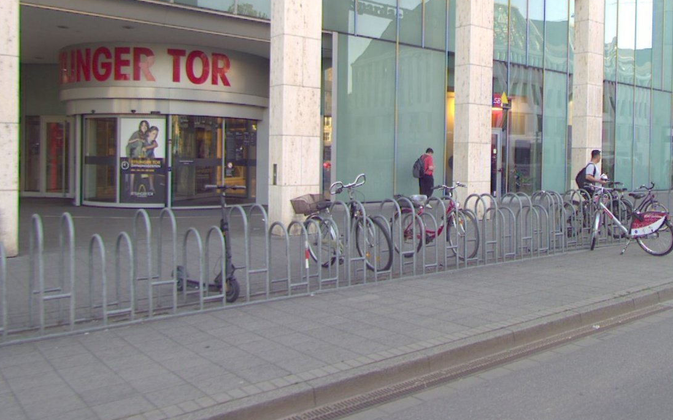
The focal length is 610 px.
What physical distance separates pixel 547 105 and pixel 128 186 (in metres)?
14.2

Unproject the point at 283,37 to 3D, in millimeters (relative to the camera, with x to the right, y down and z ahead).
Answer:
(-974, -3080, 11231)

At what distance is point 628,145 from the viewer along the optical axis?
24.6m

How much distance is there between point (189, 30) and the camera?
14351 mm

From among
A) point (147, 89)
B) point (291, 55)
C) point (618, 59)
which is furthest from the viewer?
point (618, 59)

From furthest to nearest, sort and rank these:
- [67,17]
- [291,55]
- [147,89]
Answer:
[147,89]
[67,17]
[291,55]

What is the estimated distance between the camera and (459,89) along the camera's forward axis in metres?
14.4

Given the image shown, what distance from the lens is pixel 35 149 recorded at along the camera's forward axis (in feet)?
66.9

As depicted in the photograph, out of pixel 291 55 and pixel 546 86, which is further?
pixel 546 86

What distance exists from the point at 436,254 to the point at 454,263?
75cm

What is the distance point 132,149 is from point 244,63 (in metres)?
3.63

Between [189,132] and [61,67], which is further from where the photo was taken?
[189,132]

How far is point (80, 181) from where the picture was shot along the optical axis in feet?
56.0

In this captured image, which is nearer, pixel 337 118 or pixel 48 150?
pixel 337 118

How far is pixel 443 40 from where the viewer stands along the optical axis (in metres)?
18.0

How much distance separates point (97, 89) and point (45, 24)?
216 cm

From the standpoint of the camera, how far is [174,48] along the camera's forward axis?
1564 centimetres

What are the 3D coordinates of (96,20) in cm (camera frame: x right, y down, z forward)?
(-523, -400, 1353)

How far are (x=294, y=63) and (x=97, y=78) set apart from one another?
696 cm

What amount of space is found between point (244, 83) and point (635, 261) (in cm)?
1141

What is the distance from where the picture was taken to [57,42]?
16419mm

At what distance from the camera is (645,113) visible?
995 inches

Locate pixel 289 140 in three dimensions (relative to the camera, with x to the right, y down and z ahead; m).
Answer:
(-0.86, -1.27, 11.47)
